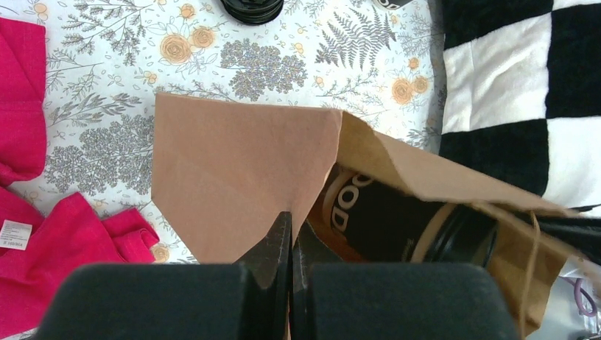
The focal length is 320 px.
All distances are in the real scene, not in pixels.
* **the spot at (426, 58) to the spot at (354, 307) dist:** 0.61 meters
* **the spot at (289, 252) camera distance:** 0.10 meters
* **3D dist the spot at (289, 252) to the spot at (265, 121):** 0.07 meters
